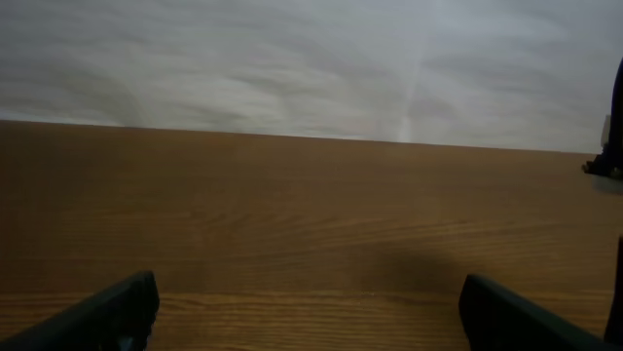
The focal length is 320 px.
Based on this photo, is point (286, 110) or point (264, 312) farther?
point (286, 110)

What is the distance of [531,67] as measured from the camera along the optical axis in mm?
607

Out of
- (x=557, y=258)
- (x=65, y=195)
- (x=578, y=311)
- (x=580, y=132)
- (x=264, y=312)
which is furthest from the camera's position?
(x=580, y=132)

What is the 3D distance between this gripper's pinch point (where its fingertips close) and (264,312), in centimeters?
21.2

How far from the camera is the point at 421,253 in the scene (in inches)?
14.61

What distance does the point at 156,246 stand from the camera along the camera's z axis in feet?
1.136

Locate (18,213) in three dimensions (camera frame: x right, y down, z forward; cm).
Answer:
(-34.1, 4.4, 37.4)

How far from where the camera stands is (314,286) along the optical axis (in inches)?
12.45

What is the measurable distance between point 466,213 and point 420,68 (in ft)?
0.959

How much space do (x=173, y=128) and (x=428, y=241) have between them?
504 mm

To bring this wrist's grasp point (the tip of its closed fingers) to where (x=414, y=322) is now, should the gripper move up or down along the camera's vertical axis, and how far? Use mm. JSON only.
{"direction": "down", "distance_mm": 98}

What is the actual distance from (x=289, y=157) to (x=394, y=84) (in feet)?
0.821

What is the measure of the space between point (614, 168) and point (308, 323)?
25.6 centimetres

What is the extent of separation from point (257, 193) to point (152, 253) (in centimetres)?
16.1

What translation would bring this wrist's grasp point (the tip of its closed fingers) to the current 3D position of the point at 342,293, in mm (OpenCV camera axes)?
(37, 80, 215)

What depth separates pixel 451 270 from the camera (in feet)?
1.150

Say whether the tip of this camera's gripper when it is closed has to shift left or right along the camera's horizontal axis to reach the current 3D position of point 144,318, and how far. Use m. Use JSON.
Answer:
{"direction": "left", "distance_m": 0.047}

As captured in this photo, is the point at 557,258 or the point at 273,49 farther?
the point at 273,49

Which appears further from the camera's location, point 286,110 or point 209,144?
point 286,110

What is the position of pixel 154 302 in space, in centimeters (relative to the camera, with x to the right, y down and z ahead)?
(-4.7, 3.9, 9.8)

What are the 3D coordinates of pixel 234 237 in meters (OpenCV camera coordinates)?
(-0.082, 0.071, 0.369)

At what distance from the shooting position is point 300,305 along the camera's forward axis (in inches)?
11.62

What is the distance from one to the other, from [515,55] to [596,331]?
494 mm

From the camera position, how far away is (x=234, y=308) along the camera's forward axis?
0.943ft

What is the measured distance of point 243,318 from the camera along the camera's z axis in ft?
0.916

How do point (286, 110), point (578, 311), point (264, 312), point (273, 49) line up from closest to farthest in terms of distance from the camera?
point (264, 312), point (578, 311), point (273, 49), point (286, 110)

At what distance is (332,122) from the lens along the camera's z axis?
638 mm
